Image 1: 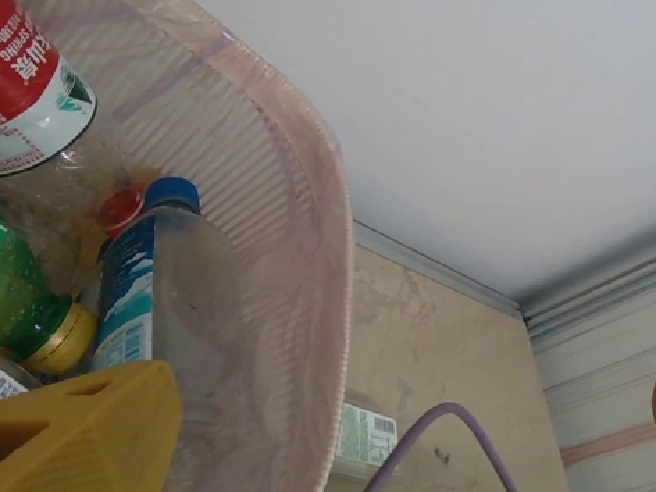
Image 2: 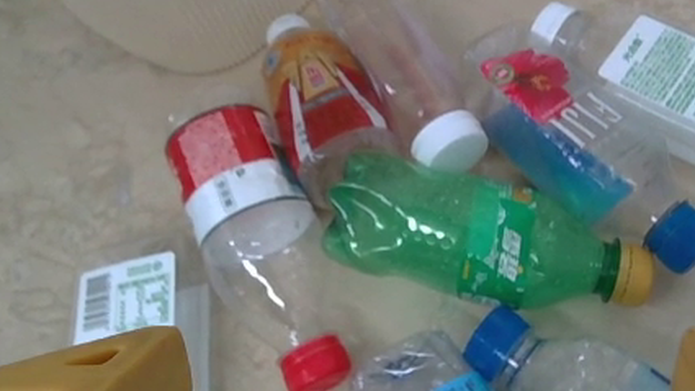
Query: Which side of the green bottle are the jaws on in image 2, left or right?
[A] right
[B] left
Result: [B]
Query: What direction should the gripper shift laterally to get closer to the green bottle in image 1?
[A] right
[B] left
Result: [B]
